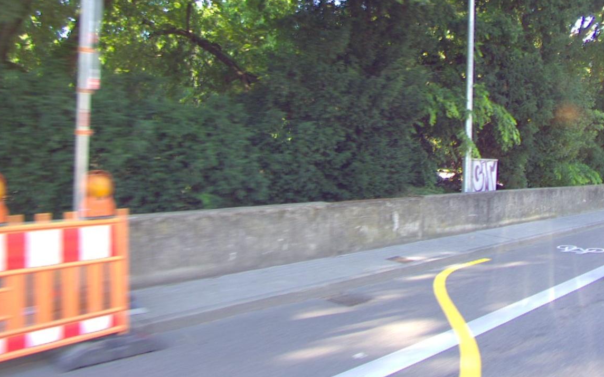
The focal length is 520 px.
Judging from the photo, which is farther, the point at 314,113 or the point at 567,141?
the point at 567,141

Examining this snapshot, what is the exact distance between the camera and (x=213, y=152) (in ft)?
24.2

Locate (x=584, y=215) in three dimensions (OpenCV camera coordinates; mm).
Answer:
(7677, 687, 14618)

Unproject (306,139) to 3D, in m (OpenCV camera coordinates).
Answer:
(0.07, -0.85, 9.47)

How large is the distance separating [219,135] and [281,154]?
1.59m

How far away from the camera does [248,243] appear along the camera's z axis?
6707mm

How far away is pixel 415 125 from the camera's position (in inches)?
454

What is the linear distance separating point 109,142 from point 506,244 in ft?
23.6

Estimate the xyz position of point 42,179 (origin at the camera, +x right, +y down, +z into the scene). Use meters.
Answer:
(-3.10, -0.10, 6.16)

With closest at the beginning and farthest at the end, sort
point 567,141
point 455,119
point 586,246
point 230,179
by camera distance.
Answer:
point 230,179
point 586,246
point 455,119
point 567,141

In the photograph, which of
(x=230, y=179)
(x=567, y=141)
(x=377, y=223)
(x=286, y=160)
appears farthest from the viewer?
(x=567, y=141)

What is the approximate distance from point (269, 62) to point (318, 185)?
2.42m

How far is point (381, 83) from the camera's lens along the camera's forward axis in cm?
980

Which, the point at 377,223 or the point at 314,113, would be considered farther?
the point at 314,113

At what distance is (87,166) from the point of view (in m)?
6.36

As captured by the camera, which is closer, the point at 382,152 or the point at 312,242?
the point at 312,242

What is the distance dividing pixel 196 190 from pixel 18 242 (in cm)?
382

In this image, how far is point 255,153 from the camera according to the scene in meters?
7.92

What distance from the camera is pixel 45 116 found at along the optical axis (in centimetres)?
624

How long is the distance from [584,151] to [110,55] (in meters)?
16.3

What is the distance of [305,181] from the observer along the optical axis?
31.7ft

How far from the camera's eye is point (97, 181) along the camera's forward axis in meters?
6.45

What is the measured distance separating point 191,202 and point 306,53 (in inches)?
144
